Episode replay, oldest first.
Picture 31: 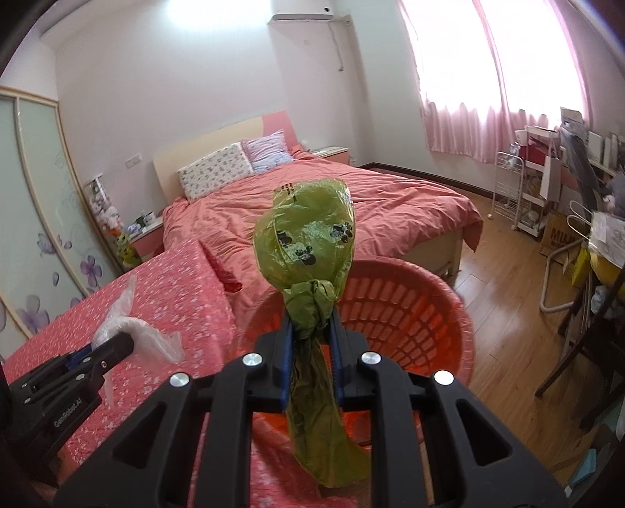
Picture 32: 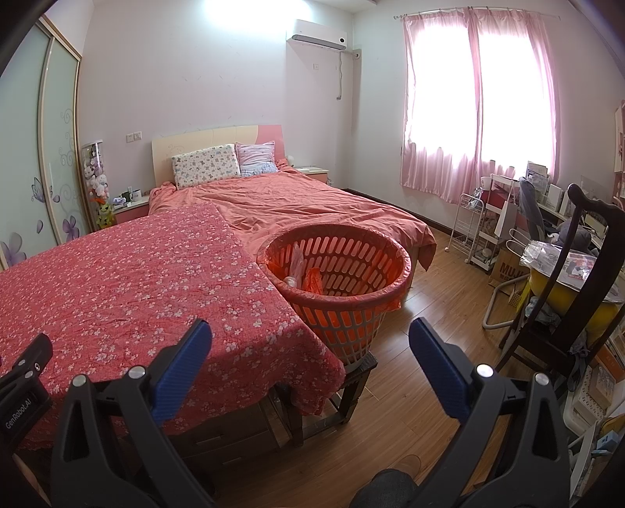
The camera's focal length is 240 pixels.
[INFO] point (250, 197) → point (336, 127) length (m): 2.05
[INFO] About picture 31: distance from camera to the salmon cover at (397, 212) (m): 0.92
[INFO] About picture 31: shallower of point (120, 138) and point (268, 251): point (268, 251)
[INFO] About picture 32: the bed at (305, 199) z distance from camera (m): 1.61
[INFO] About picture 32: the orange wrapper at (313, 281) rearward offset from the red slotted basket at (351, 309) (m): 0.16
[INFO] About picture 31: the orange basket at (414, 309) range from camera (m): 0.32
